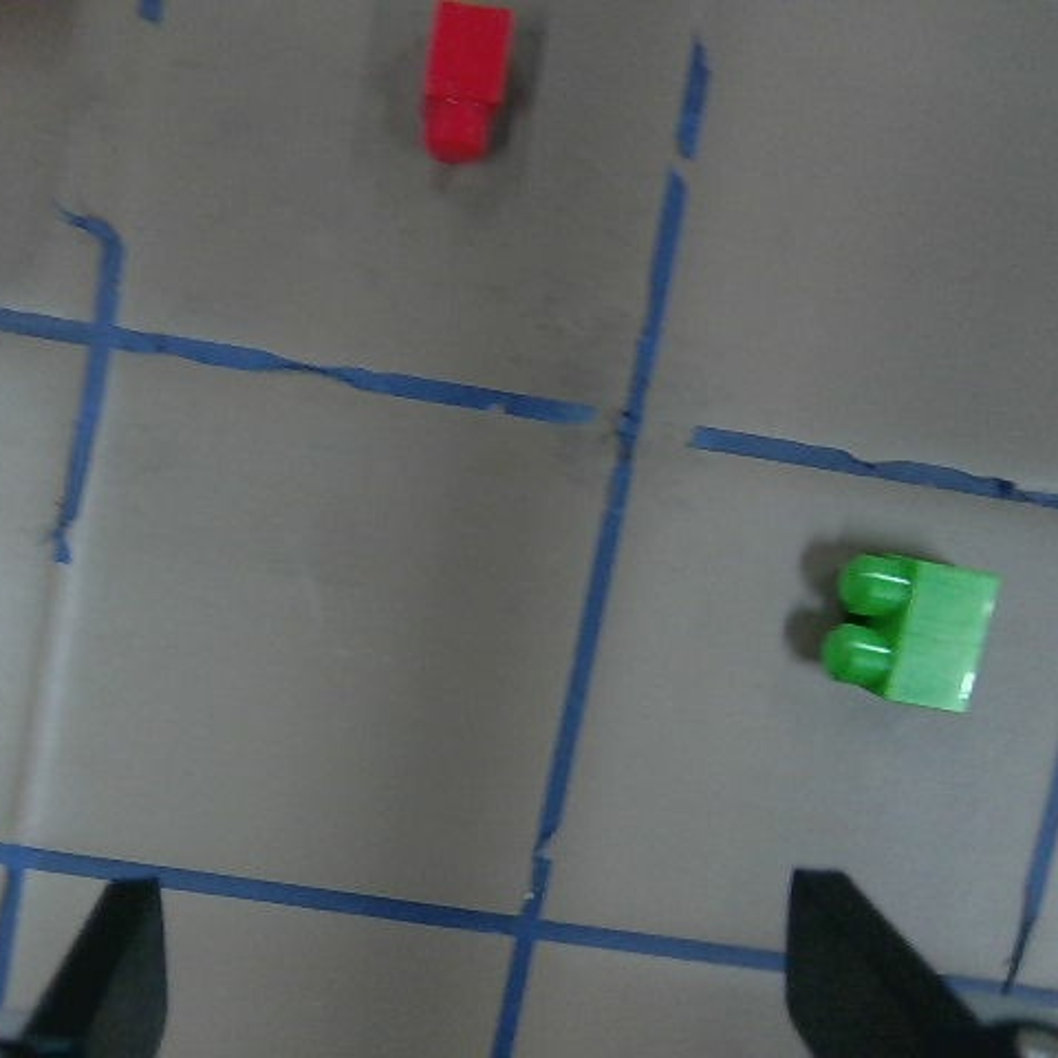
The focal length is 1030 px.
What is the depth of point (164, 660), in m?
0.47
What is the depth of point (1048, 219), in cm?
46.3
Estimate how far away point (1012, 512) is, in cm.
47.5
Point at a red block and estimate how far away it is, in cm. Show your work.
Pixel: (466, 82)
Endpoints: (426, 78), (505, 87)
Size in the image = √((505 - 426)² + (87 - 78)²) = 80 px
Physical size ≈ 3.2 cm
Distance = focal length · physical size / size in the image = 1030 · 3.2 / 80 = 41.2 cm
